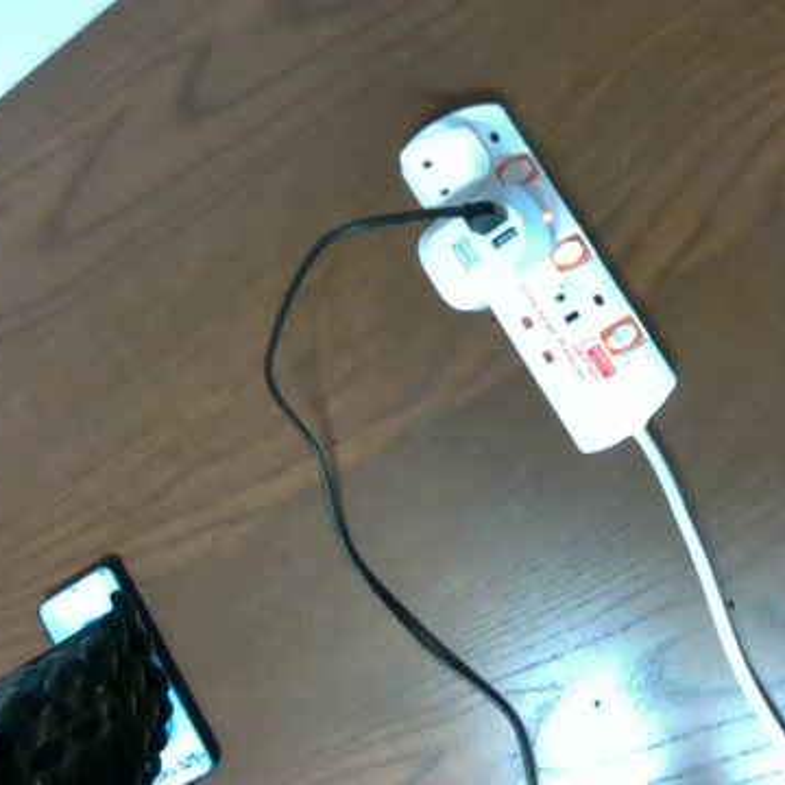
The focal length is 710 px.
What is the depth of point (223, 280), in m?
0.46
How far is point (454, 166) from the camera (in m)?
0.39
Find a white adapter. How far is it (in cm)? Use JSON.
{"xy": [513, 262], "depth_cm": 36.2}
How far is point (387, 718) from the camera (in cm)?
44.9
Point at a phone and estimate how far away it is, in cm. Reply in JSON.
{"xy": [77, 602], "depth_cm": 48.4}
